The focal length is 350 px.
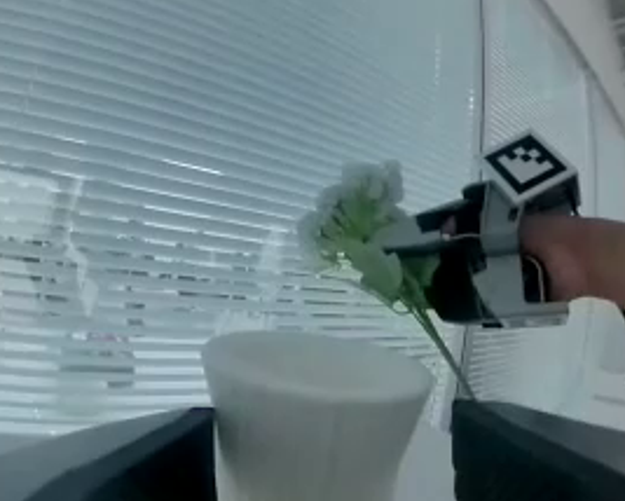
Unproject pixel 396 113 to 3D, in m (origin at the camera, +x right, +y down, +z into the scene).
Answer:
(0.173, -0.287, 0.695)

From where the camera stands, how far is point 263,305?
553mm

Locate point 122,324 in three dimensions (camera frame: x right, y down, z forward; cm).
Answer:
(-25.6, 9.9, 44.6)

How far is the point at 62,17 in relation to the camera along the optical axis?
37.8 centimetres

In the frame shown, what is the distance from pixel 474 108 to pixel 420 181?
317 millimetres

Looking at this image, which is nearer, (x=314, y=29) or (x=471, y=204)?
(x=471, y=204)

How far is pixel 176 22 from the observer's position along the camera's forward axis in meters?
0.463

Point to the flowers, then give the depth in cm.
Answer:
(359, 228), 31.8 cm

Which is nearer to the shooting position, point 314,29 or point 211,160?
point 211,160

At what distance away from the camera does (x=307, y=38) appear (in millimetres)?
580

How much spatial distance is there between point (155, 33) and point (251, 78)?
0.526 feet

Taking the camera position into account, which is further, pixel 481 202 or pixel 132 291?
pixel 132 291

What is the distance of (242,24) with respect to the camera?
516 mm

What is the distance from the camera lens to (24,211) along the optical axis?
1.239ft

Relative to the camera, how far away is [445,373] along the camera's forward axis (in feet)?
2.611

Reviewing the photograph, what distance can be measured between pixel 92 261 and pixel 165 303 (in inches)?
4.40

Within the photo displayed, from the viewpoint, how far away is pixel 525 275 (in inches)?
10.02

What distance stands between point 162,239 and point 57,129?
0.660ft
